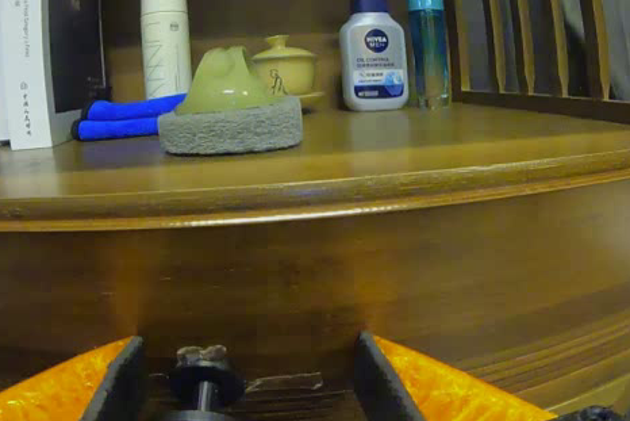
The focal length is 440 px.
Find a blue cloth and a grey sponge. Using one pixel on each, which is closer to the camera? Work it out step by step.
Blue cloth: at (141, 108), depth ≈ 31.5 cm
Grey sponge: at (254, 129), depth ≈ 20.7 cm
Comparison: 20.7 < 31.5
Answer: grey sponge
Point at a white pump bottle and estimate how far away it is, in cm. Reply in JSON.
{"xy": [165, 38], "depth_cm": 36.1}
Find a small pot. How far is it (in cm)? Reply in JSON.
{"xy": [284, 65], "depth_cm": 37.9}
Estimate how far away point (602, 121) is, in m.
0.238
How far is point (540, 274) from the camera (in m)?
0.137
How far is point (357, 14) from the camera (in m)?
0.383
